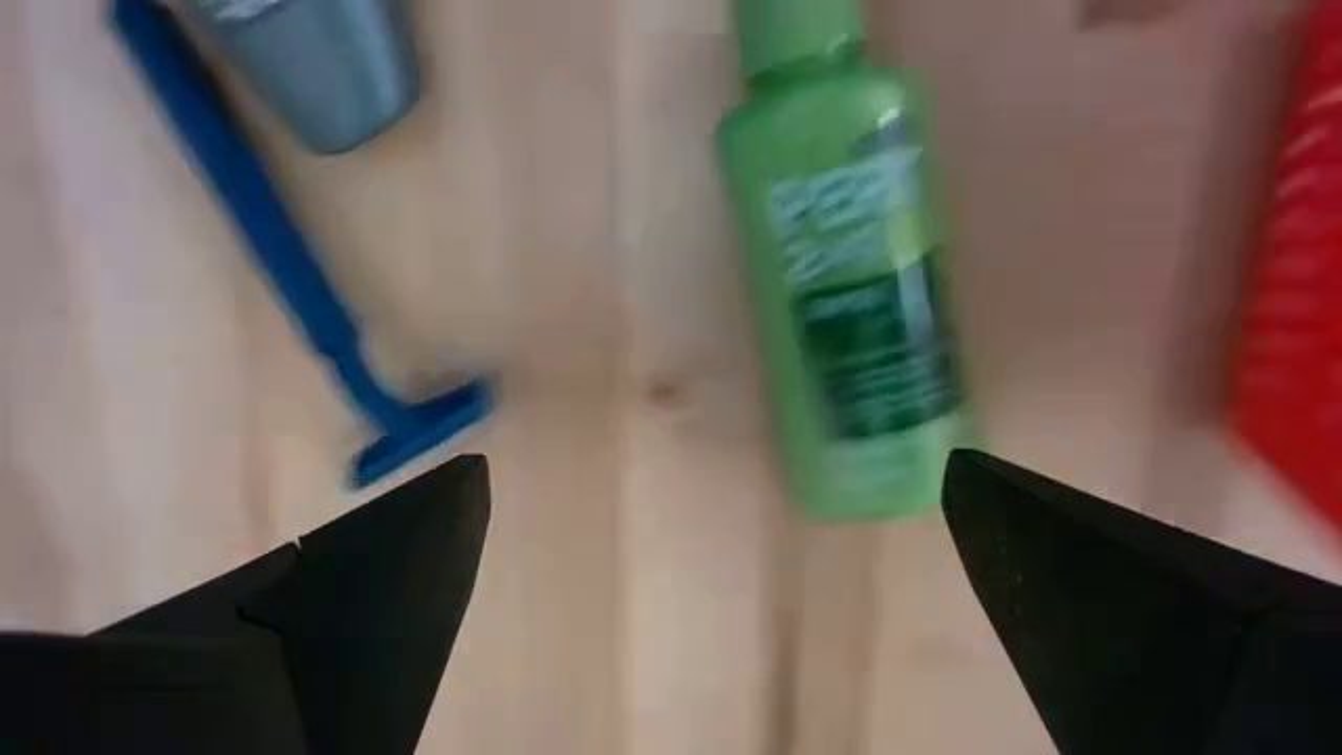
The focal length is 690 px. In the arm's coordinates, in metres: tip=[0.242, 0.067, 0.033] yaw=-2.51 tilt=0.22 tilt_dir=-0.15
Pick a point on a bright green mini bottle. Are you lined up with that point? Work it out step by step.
Bright green mini bottle: pixel (839, 294)
Going straight down, the gripper lands at: (746, 418)
Error right in the picture ≈ 0.016 m
Error up in the picture ≈ 0.030 m
Picture right, in the arm's axes = (cos(yaw), sin(yaw)) = (cos(-2.51), sin(-2.51)) = (-0.807, -0.590)
Picture up, in the arm's axes = (-sin(yaw), cos(yaw)) = (0.590, -0.807)
Move = error right × picture right + error up × picture up = 0.016 × (-0.807, -0.590) + 0.030 × (0.590, -0.807) = (0.005, -0.034) m
Target = tip + move = (0.242, 0.067) + (0.005, -0.034) = (0.247, 0.033) m
Distance to move = √(0.005² + (-0.034)²) = 0.034 m
Lined up (within 0.02 m)? 0.034 ≥ 0.02, so no
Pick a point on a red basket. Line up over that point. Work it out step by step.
Red basket: pixel (1290, 315)
Going straight down, the gripper lands at: (746, 418)
Error right in the picture ≈ 0.096 m
Error up in the picture ≈ 0.026 m
Picture right, in the arm's axes = (cos(yaw), sin(yaw)) = (cos(-2.51), sin(-2.51)) = (-0.807, -0.590)
Picture up, in the arm's axes = (-sin(yaw), cos(yaw)) = (0.590, -0.807)
Move = error right × picture right + error up × picture up = 0.096 × (-0.807, -0.590) + 0.026 × (0.590, -0.807) = (-0.062, -0.078) m
Target = tip + move = (0.242, 0.067) + (-0.062, -0.078) = (0.180, -0.011) m
Distance to move = √((-0.062)² + (-0.078)²) = 0.100 m
Lined up before moving (within 0.02 m)? 0.100 ≥ 0.02, so no
